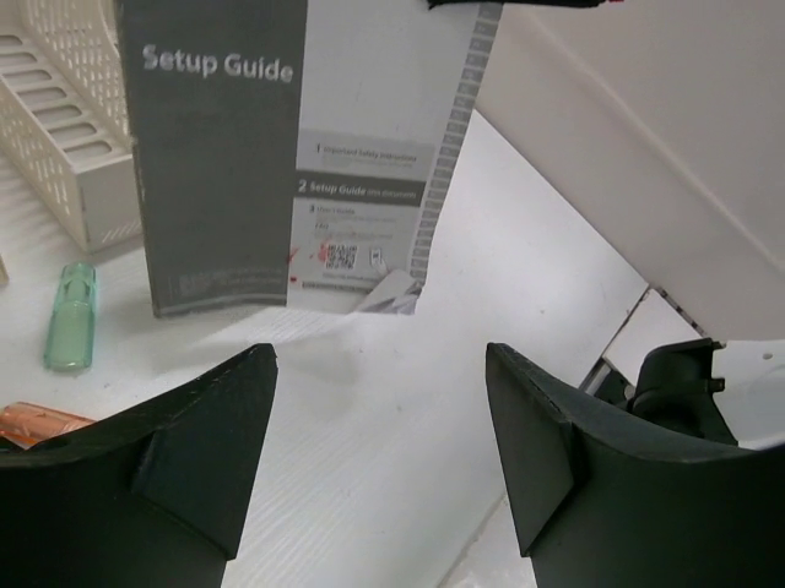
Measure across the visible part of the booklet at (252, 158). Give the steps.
Real size ≈ 17.7 cm
Opposite edges: (134, 158), (458, 158)
Size in the image = 458 − 134 = 324 px
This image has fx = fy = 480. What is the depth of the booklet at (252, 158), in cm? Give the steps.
Distance = focal length × real size / size in the image = 480 × 17.7 / 324 = 26.2 cm
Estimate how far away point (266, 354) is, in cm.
14.2
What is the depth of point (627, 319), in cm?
61.8
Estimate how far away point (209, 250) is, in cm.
28.9
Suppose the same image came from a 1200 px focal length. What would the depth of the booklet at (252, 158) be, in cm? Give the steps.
Distance = focal length × real size / size in the image = 1200 × 17.7 / 324 = 65.6 cm
